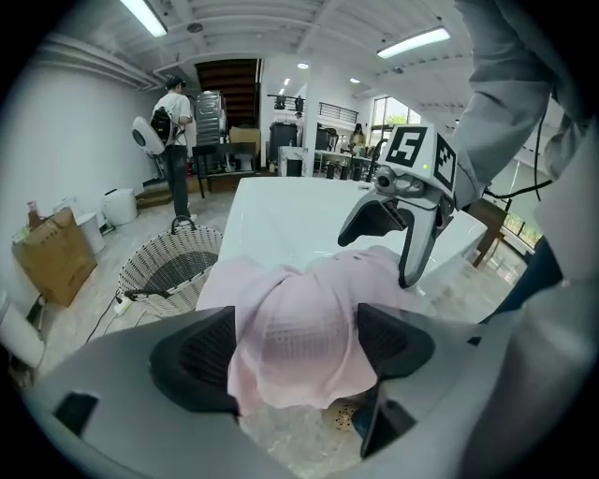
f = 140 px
- Range to the basket at (172, 269)?
- 53 cm
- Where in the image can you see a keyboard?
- no keyboard in this image
